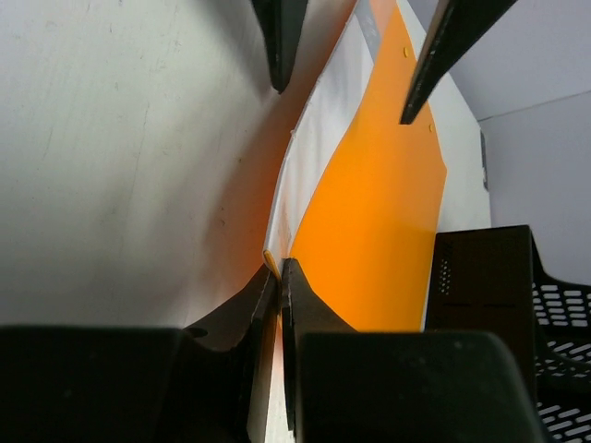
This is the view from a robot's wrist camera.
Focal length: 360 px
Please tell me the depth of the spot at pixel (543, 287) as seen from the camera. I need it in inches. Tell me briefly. In this image, the depth of the spot at pixel (543, 287) is roughly 16.6 inches.
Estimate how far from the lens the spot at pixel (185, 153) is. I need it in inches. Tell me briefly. The z-distance from the camera to the spot at pixel (185, 153) is 6.1 inches.
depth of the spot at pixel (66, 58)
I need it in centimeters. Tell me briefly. The z-distance from the camera to the spot at pixel (66, 58) is 12.2 centimeters.
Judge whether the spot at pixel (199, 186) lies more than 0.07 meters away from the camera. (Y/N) Y
